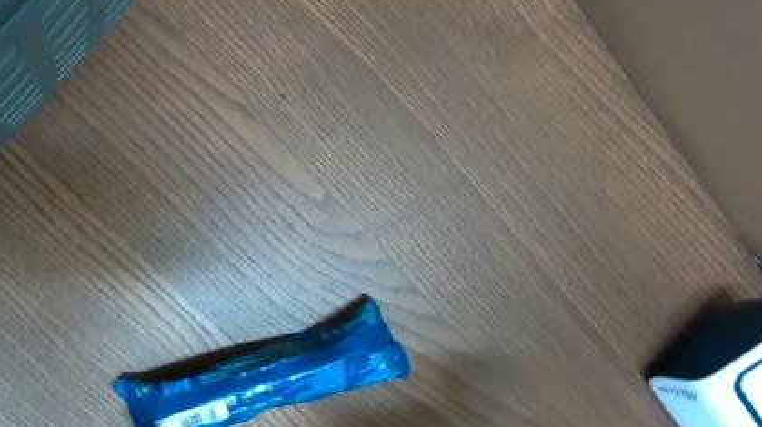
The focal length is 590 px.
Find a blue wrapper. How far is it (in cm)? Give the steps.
Position in the image: (297, 367)
Endpoints: (134, 422), (389, 331)
Apparent size = √((389 − 134)² + (422 − 331)²) = 271 px
Actual size ≈ 18.1 cm
Distance from the camera = focal length × actual size ÷ apparent size = 590 × 18.1 ÷ 271 = 39.4 cm
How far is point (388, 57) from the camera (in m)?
0.425
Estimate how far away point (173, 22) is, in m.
0.383
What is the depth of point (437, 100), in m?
0.438
